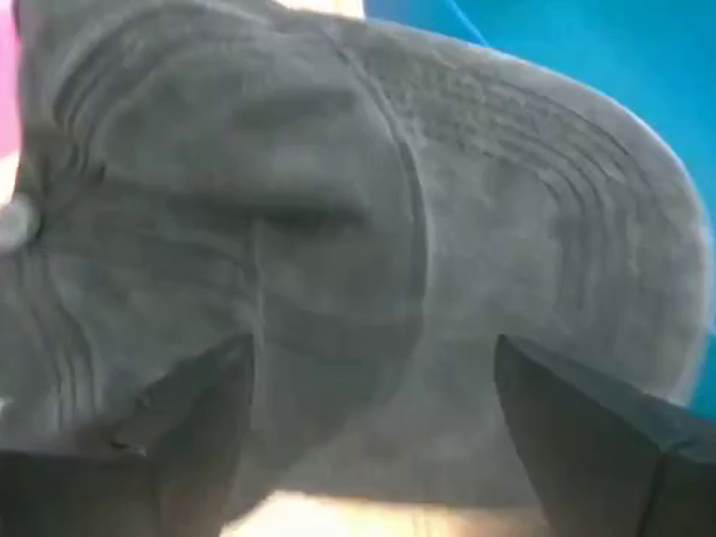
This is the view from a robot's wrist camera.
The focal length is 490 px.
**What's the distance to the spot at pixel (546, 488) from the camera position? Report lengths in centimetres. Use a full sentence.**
Along the camera's viewing axis, the spot at pixel (546, 488) is 8.6 cm out.

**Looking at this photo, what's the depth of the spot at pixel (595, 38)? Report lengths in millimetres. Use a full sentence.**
The camera is separated from the spot at pixel (595, 38) by 234 mm.

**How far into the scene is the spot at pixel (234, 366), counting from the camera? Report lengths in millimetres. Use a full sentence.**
Seen from the camera, the spot at pixel (234, 366) lies at a depth of 84 mm.

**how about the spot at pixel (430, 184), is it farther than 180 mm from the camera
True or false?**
False

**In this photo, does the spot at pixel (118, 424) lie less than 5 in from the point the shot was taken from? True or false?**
True

